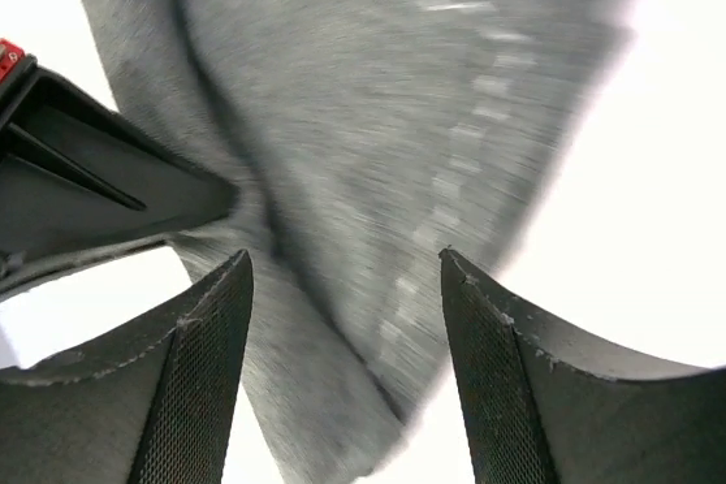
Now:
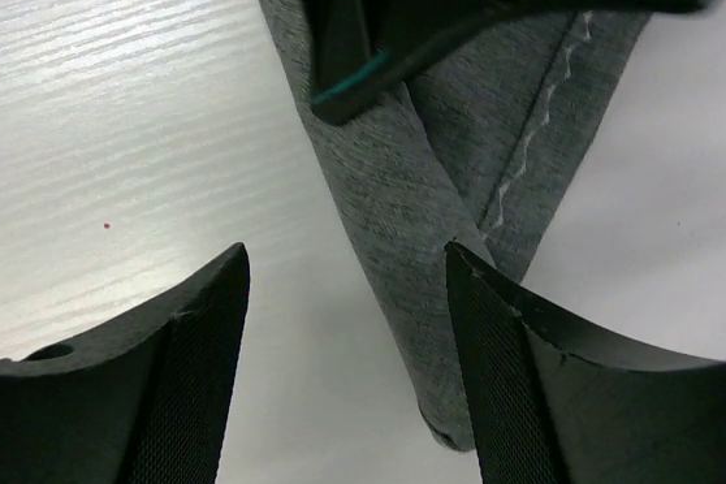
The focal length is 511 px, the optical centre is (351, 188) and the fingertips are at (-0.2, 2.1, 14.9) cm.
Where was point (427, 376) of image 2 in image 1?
[325, 445]
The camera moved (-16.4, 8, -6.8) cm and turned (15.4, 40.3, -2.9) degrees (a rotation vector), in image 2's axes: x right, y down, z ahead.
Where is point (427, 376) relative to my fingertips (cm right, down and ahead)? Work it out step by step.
Same point in image 1: (325, 445)
Lens distortion: small
Without the rotation = (325, 445) rotated by (-15.4, -40.3, 2.9) degrees = (-246, 824)
Parallax in x = -246 − 427 = -673 px
Pixels from centre = -246 − 351 = -597 px
Depth = (focal length × move right − pixels from centre × move ahead) / parallax = (511 × (-16.4) − (-597) × (-6.8)) / (-673) = (-8380.4 − 4059.6) / (-673) = -12440 / (-673) = 18.5 cm
Right of the camera = (x − centre x) × depth / focal length = (427 − 351) × 18.5 / 511 = 2.8 cm
Down from the camera = (y − centre y) × depth / focal length = (376 − 188) × 18.5 / 511 = 6.8 cm
From the fingertips = (right, down, depth) − fingertips = (2.8, 6.8, 18.5) − (-0.2, 2.1, 14.9) = (3.0, 4.7, 3.6) cm
Is that point where the fingertips would close? no
